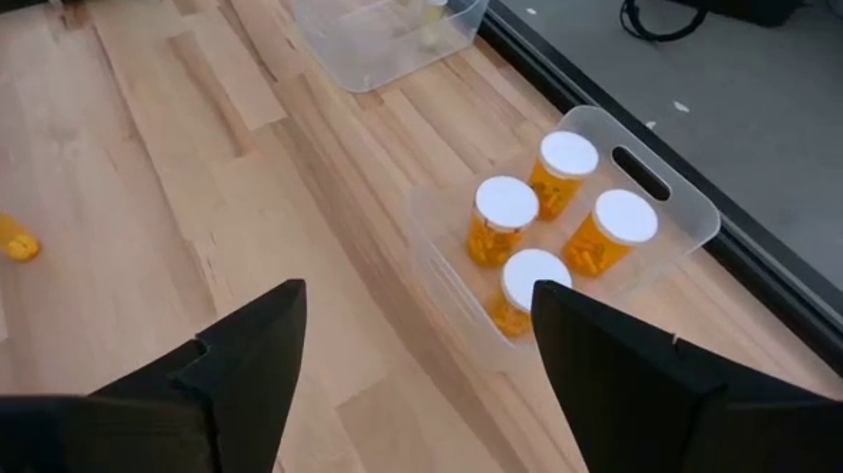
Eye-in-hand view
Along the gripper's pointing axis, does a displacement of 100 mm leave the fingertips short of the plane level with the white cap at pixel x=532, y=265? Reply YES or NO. YES
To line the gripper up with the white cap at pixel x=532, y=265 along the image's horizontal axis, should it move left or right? right
